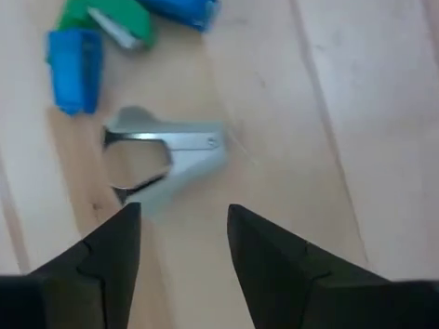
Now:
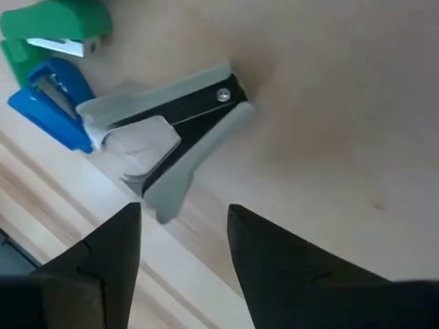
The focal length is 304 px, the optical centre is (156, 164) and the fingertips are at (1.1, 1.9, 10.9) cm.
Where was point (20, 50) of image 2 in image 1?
[80, 10]
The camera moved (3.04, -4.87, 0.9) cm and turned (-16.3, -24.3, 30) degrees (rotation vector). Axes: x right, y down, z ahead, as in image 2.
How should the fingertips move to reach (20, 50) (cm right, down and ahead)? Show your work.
Match in image 1: (80, 10)
Lens distortion: small
Without the rotation = (80, 10) rotated by (16.3, 24.3, -30) degrees = (106, -63)
Disparity in y = -63 - 50 = -113 px
Pixels from centre = -63 - 164 = -227 px
Depth = (focal length · move down - pixels from centre · move ahead) / disparity = (304 · (-4.87) - (-227) · 0.9) / (-113) = (-1480.48 - (-204.3)) / (-113) = -1276.18 / (-113) = 11.3 cm
Right of the camera = (x - centre x) · depth / focal length = (20 - 156) · 11.3 / 304 = -5.1 cm
Down from the camera = (y - centre y) · depth / focal length = (50 - 164) · 11.3 / 304 = -4.2 cm
From the fingertips = (right, down, depth) - fingertips = (-5.1, -4.2, 11.3) - (1.1, 1.9, 10.9) = (-6.2, -6.1, 0.4) cm
Between the fingers? no
